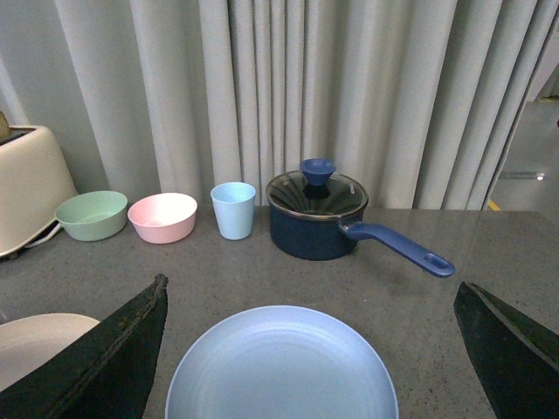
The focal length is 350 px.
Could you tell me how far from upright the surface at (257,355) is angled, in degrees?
83
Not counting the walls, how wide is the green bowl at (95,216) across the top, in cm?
10.8
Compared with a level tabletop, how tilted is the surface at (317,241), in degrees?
84
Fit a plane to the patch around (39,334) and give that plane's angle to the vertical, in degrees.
64
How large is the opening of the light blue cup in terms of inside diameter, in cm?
7.1
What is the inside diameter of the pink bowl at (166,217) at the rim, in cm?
11.1
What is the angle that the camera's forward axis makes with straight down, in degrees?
61
